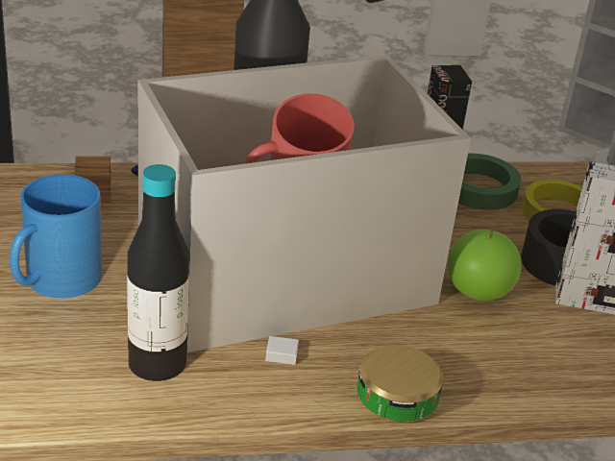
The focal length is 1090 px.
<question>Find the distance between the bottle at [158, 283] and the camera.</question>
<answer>1.04 meters</answer>
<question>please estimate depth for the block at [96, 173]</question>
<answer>1.34 meters</answer>
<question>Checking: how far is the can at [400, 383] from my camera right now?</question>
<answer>1.09 meters</answer>
